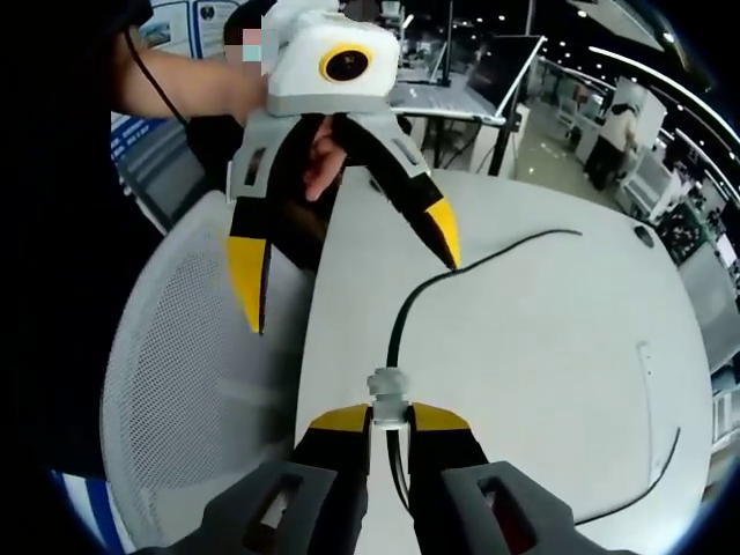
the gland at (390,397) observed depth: 4 in.
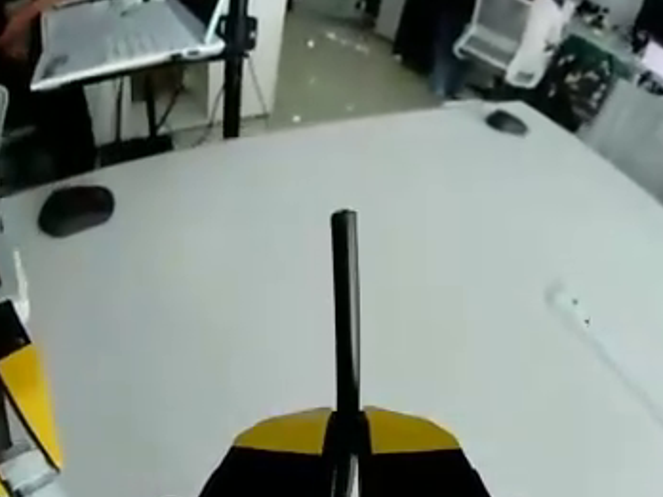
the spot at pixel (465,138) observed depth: 29 in.
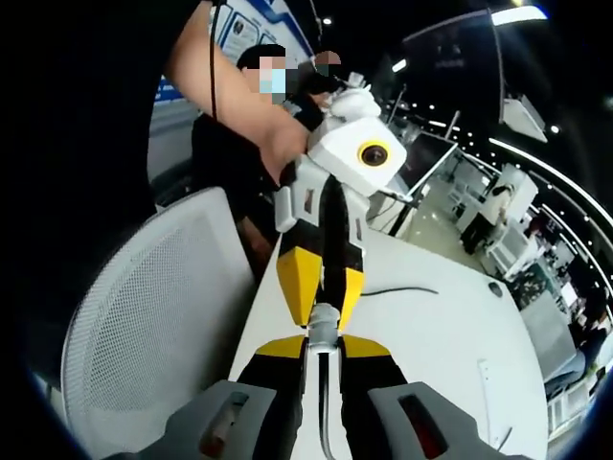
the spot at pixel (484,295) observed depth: 23 in.
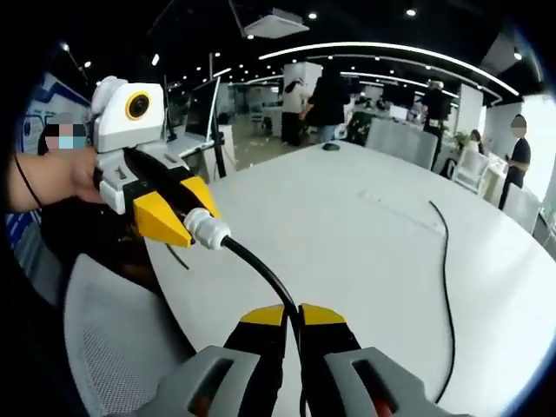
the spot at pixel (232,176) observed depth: 27 in.
